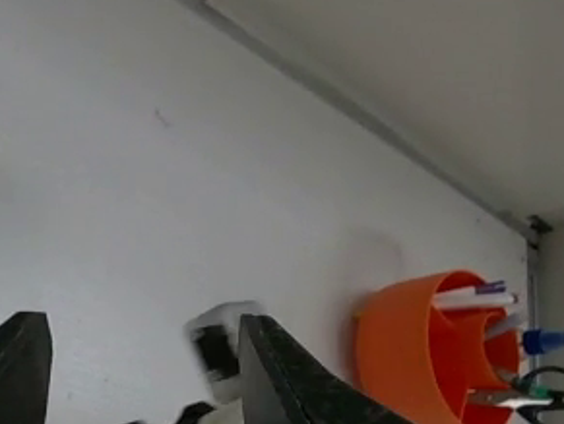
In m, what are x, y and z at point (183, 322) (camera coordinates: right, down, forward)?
(-0.078, 0.087, 0.589)

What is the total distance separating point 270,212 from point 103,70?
0.199 m

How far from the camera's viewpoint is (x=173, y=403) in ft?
1.847

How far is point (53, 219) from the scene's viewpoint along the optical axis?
0.527 meters

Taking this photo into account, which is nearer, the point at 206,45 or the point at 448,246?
the point at 206,45

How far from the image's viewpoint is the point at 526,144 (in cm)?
89.0

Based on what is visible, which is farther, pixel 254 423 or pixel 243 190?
pixel 243 190

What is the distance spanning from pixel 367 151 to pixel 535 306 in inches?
15.13

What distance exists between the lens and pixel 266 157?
70.8 centimetres

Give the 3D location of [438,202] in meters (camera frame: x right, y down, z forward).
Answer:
(0.176, -0.010, 0.906)

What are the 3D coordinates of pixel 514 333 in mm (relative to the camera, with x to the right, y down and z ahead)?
(206, 110, 711)

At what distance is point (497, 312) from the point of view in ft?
2.303

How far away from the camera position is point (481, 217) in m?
0.968

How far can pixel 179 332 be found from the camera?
1.918ft

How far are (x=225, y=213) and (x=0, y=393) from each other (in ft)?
1.809

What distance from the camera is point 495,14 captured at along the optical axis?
705 millimetres

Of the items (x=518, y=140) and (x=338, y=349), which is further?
(x=518, y=140)

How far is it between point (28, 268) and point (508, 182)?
2.142ft

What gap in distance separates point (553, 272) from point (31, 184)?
77.8cm

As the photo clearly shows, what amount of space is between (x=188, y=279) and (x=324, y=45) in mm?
291

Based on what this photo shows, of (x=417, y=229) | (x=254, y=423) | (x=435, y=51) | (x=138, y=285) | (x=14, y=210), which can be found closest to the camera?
(x=254, y=423)

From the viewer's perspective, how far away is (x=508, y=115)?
2.776 ft

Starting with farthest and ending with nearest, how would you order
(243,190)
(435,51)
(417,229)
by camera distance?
(417,229) > (435,51) > (243,190)
